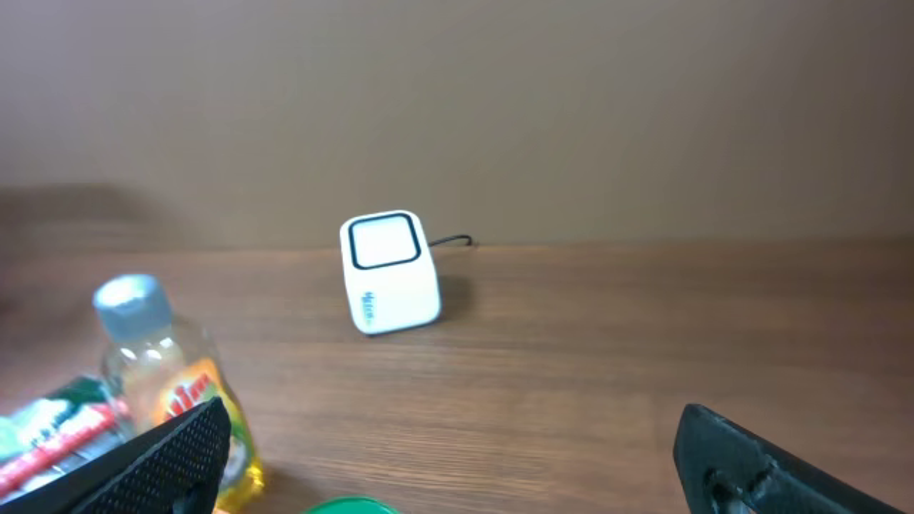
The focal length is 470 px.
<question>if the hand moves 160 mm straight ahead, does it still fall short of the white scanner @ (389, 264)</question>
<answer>Yes.</answer>
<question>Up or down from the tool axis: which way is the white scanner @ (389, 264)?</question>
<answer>Down.</answer>
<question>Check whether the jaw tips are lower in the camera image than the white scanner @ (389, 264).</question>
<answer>Yes.</answer>
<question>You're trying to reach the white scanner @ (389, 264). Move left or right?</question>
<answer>Left.</answer>
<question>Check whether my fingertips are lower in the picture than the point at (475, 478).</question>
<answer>No.</answer>
